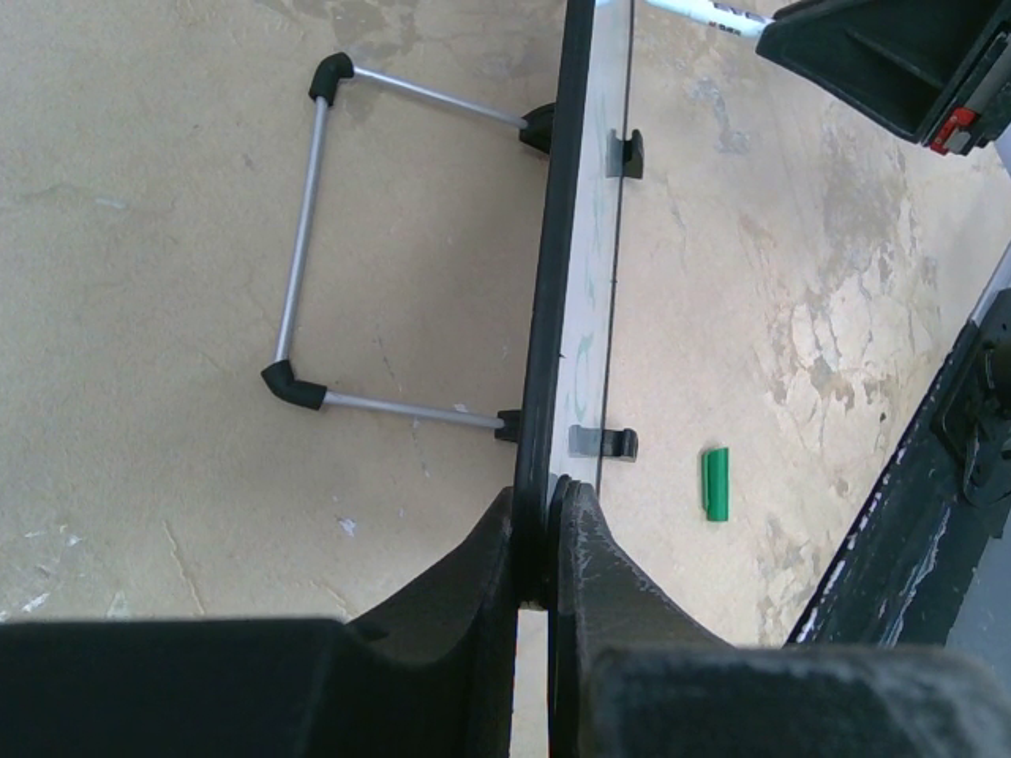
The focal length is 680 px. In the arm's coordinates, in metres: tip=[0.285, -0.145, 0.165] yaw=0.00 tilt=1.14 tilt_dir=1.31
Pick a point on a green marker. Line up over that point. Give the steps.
Green marker: at (716, 458)
Going straight down, the gripper lands at: (375, 524)
Offset right in the image: about 0.188 m
Offset up in the image: about 0.041 m
Image right, in the arm's axes = (cos(yaw), sin(yaw)) = (cos(0.00), sin(0.00)) = (1.000, 0.000)
Image up, in the arm's axes = (-sin(yaw), cos(yaw)) = (0.000, 1.000)
Move = offset right * image right + offset up * image up = 0.188 * (1.000, 0.000) + 0.041 * (0.000, 1.000) = (0.188, 0.041) m
New position = tip + move = (0.285, -0.145) + (0.188, 0.041) = (0.473, -0.104) m
Distance to move = sqrt(0.188^2 + 0.041^2) = 0.192 m
Lined up before the move (within 0.02 m)? 0.192 >= 0.02, so no
